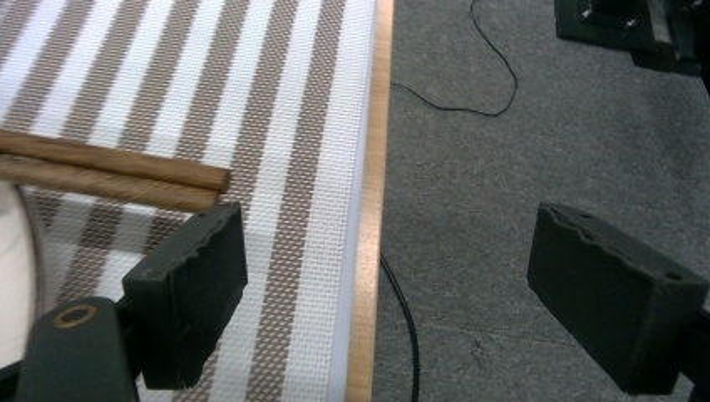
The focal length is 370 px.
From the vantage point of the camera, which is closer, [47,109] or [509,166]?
[47,109]

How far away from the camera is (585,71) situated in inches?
40.60

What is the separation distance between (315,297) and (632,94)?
48.76 inches

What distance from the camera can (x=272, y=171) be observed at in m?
0.145

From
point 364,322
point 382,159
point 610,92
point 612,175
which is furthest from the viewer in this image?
point 610,92

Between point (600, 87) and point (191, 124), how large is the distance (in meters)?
1.185

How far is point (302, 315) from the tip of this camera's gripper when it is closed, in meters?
0.045

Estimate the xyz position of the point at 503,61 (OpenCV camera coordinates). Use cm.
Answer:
(41.8, -39.0, 101.5)

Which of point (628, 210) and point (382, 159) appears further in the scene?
point (628, 210)

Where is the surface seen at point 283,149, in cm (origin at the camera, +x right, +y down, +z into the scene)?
(-2.9, -2.1, 14.8)

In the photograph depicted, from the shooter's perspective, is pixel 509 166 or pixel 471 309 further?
pixel 509 166

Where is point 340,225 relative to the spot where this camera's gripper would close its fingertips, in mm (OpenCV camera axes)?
(-14, 3, 27)

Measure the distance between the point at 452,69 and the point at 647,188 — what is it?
1.898 ft

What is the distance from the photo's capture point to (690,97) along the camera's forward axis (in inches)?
40.69

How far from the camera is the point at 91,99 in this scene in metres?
0.148

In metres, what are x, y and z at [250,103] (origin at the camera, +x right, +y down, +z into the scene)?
(-0.044, -0.041, 0.155)

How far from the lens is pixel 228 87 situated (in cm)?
15.7

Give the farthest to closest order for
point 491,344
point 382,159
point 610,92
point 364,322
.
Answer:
point 610,92
point 491,344
point 382,159
point 364,322

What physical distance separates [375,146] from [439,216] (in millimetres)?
697

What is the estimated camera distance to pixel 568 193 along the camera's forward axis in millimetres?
886

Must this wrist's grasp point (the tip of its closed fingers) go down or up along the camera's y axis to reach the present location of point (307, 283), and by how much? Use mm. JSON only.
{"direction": "down", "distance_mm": 23}

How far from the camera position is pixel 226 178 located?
85 mm

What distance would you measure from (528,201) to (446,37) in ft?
1.690

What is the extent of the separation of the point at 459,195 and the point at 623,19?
0.807m

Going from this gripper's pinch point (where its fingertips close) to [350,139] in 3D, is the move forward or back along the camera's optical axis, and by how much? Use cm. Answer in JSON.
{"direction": "forward", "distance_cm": 4.1}

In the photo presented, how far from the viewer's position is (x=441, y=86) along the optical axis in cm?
96.5

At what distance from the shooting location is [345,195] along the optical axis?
5.67 inches
